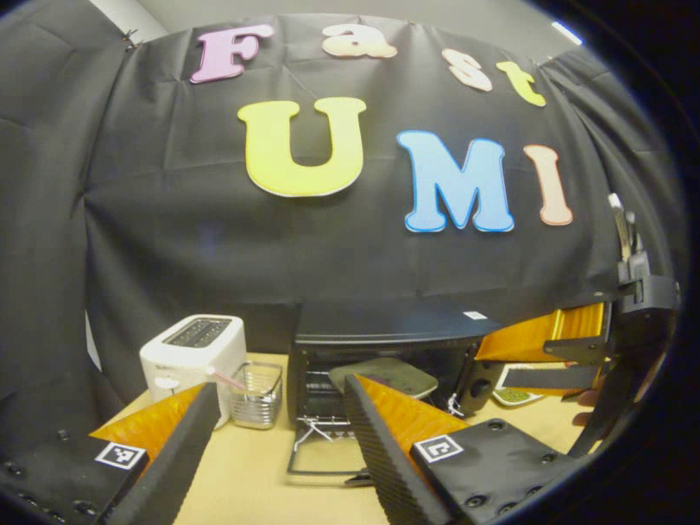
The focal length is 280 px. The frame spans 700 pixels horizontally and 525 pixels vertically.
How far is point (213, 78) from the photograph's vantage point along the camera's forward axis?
63.2 centimetres

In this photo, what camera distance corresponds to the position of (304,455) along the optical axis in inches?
13.00

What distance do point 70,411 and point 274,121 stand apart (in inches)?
43.51

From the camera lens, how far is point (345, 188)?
0.68 metres

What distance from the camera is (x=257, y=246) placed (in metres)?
0.66

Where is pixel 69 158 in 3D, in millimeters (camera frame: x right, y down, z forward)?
(-742, -346, 407)

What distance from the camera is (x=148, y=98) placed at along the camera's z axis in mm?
569

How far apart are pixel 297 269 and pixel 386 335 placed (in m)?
0.36

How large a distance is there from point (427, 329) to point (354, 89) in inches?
29.75

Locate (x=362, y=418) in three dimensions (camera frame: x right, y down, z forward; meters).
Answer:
(0.011, 0.079, 0.108)

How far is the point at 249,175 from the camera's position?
2.083 ft

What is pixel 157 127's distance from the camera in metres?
0.58

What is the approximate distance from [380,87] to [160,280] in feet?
3.06

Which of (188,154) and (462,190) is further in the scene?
(462,190)

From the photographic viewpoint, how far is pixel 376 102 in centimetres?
69.5

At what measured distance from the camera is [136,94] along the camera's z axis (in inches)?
21.87

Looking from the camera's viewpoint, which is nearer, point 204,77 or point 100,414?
point 100,414

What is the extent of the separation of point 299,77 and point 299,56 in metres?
0.12

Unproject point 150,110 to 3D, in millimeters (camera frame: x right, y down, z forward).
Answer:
(-582, -565, 574)

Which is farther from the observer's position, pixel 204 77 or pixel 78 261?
pixel 204 77

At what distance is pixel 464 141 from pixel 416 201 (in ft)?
1.00
